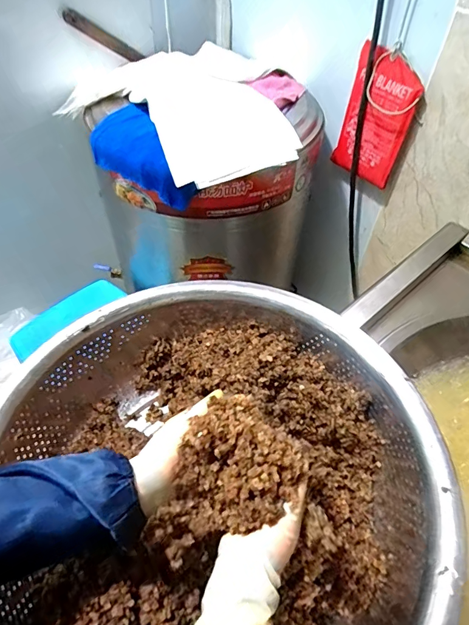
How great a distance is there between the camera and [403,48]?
2.965ft

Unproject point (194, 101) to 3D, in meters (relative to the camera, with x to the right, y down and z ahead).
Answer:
(-0.096, -0.502, 0.941)

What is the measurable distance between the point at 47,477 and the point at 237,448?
0.175m

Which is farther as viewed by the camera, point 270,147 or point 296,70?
point 296,70

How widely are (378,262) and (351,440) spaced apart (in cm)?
83.1

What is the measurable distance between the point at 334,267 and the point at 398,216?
10.81 inches

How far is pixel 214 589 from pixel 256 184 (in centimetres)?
74.9

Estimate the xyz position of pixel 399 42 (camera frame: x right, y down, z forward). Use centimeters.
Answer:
(37.5, -61.6, 90.0)

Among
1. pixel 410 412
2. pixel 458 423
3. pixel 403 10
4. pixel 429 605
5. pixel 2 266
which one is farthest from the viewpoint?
pixel 2 266

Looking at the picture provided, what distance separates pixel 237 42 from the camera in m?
1.225

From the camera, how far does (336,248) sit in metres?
1.328

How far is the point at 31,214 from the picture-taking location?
1.158 meters

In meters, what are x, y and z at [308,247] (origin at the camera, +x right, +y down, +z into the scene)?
(0.265, -0.230, 1.409)

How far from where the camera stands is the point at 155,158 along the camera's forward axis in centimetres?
81.0

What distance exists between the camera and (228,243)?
1059 millimetres

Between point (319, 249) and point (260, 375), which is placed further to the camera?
point (319, 249)

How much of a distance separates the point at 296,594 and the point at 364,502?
0.494 feet

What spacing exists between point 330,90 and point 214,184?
2.834 feet

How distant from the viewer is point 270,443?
0.395 meters

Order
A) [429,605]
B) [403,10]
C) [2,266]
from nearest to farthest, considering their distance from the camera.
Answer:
[429,605] < [403,10] < [2,266]

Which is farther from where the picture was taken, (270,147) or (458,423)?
(270,147)

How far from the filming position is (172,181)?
813 mm

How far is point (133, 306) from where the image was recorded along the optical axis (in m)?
0.635
